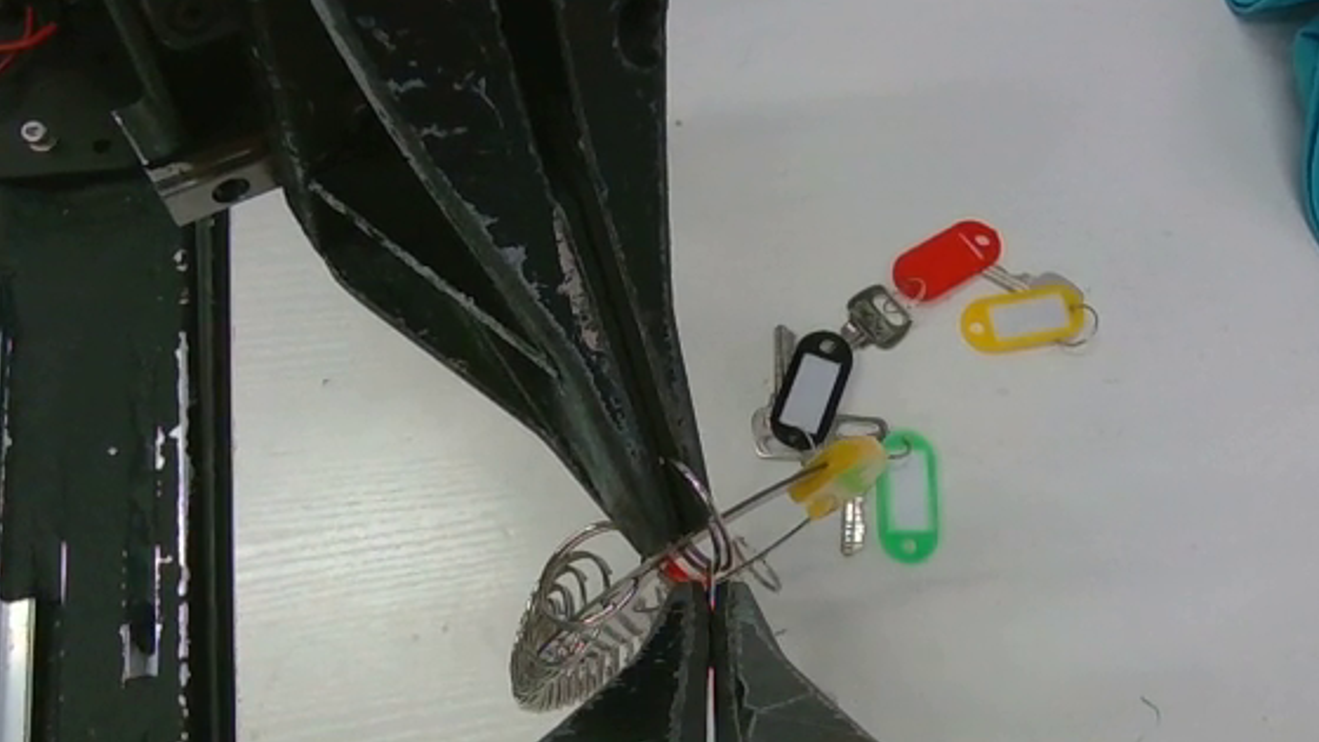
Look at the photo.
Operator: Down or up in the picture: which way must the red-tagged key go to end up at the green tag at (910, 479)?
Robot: down
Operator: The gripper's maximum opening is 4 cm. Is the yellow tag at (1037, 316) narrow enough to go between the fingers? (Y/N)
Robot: Y
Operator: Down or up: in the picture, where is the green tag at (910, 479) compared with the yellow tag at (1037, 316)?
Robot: down
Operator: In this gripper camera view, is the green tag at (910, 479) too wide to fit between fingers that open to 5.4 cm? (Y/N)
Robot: N
